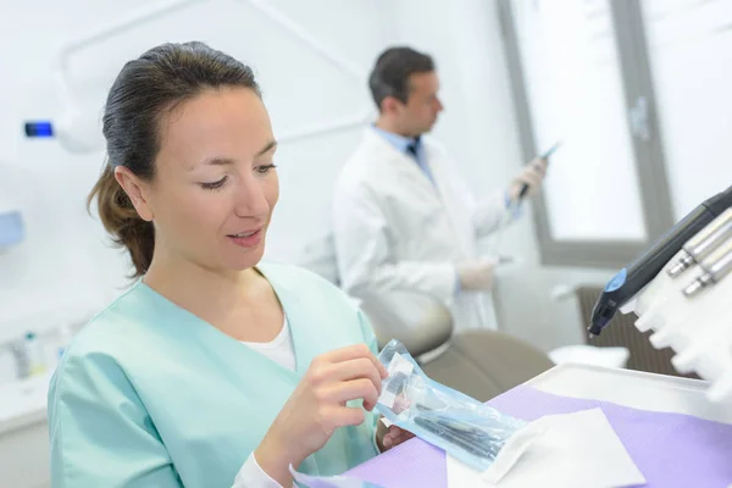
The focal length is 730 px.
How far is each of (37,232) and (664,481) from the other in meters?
2.11

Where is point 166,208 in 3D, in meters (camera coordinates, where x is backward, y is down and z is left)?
(-0.89, -0.04, 0.24)

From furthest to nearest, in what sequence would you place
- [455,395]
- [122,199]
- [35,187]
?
[35,187], [122,199], [455,395]

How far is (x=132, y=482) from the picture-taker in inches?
30.7

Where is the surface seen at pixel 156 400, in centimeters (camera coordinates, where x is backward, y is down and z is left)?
(-83, 18, 24)

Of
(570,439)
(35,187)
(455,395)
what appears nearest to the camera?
(570,439)

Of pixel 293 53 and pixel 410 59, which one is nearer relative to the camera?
pixel 410 59

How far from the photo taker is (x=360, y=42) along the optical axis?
3.01 metres

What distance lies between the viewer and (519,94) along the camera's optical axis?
2.96 m

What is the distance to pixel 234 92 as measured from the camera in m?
0.88

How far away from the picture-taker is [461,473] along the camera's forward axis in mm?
592

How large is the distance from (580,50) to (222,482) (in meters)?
2.31

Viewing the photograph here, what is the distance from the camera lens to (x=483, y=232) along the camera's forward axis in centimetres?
267

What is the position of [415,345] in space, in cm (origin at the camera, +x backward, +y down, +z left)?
(-149, 21, -10)

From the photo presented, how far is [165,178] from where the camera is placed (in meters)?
0.87

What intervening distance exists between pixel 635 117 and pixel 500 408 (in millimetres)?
2005

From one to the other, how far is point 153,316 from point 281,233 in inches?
70.6

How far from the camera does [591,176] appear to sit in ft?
9.18

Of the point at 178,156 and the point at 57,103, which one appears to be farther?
the point at 57,103

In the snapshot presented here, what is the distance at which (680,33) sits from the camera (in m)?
2.30

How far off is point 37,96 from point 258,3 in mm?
840

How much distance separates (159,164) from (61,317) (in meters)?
1.56

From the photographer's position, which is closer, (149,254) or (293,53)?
(149,254)
